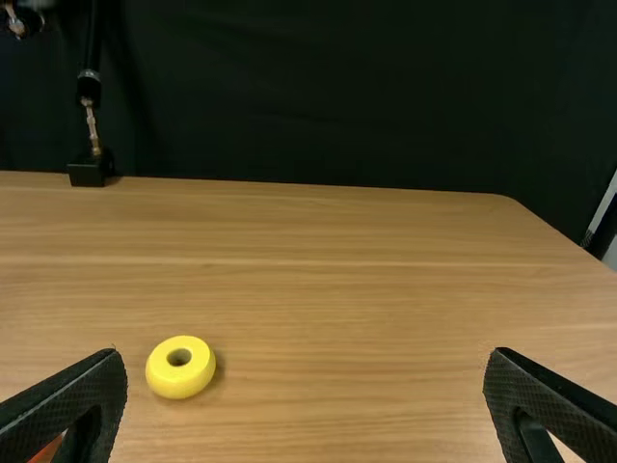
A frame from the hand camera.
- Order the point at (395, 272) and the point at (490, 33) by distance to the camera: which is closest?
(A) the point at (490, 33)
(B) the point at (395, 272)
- B
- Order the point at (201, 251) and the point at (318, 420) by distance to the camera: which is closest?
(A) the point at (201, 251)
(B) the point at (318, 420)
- B
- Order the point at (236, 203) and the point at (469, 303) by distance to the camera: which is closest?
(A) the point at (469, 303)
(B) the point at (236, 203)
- A
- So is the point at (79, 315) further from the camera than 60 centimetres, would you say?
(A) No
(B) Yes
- A
